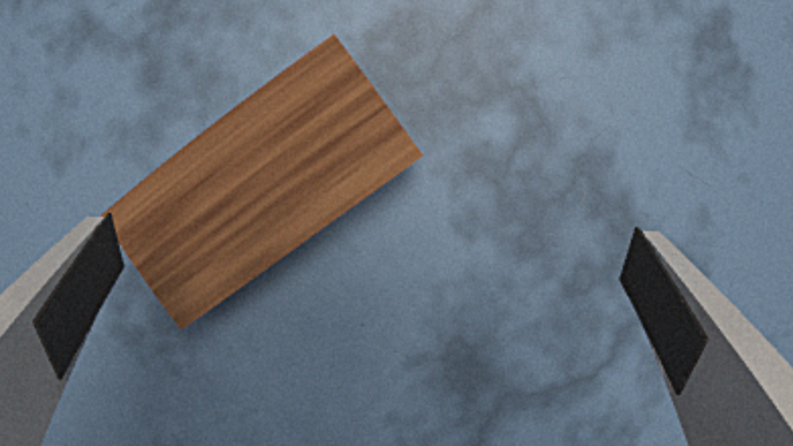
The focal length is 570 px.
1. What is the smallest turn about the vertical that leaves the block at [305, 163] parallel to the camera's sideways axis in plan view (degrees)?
about 36°
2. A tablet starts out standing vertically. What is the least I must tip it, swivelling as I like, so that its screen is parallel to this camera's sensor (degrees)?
about 83°
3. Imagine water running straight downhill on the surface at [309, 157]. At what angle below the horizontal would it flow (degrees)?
about 0°
